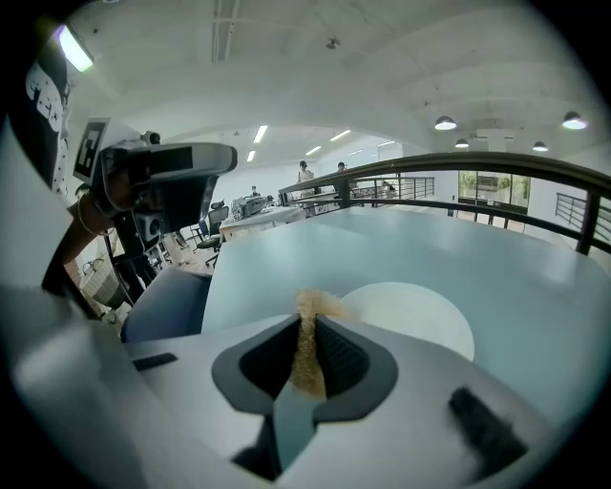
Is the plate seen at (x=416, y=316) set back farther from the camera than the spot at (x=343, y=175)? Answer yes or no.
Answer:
No
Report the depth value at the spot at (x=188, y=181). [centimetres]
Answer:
12.0 centimetres
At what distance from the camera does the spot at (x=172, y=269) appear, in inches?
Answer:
11.8 inches
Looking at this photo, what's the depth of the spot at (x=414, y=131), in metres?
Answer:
3.402 metres
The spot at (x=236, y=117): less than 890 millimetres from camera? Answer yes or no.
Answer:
No
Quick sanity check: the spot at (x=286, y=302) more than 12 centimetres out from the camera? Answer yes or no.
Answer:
Yes
